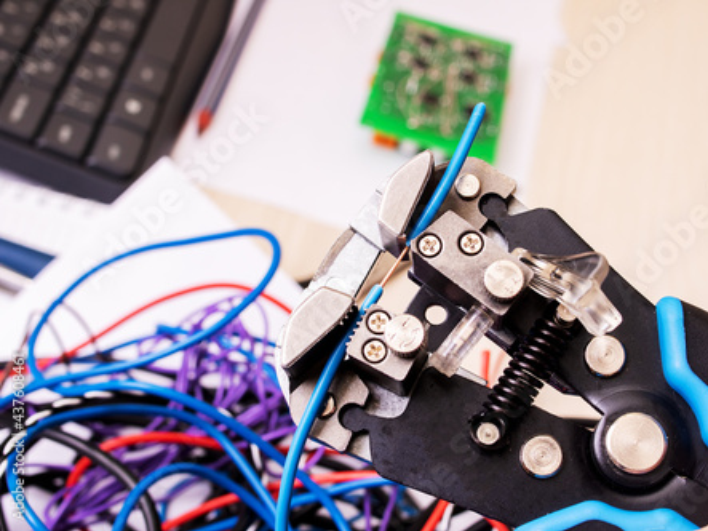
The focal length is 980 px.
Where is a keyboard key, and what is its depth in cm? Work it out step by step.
Position in the image: (117, 151)
Edge pixels: (90, 165), (143, 136)
Span in the image = √((143 - 90)² + (165 - 136)²) = 60 px
Real span ≈ 2.2 cm
Distance = focal length · real span / span in the image = 980 · 2.2 / 60 = 35.9 cm
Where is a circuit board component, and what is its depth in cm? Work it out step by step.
Position in the image: (437, 87)
Edge pixels: (366, 104), (507, 72)
Span in the image = √((507 - 366)² + (104 - 72)²) = 145 px
Real span ≈ 5.8 cm
Distance = focal length · real span / span in the image = 980 · 5.8 / 145 = 39.2 cm
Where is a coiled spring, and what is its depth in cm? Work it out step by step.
Position in the image: (521, 378)
Edge pixels: (480, 445), (561, 319)
Span in the image = √((561 - 480)² + (445 - 319)²) = 150 px
Real span ≈ 3.7 cm
Distance = focal length · real span / span in the image = 980 · 3.7 / 150 = 24.2 cm
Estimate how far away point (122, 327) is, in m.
0.338
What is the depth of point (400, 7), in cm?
42.9
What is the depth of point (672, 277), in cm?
35.5
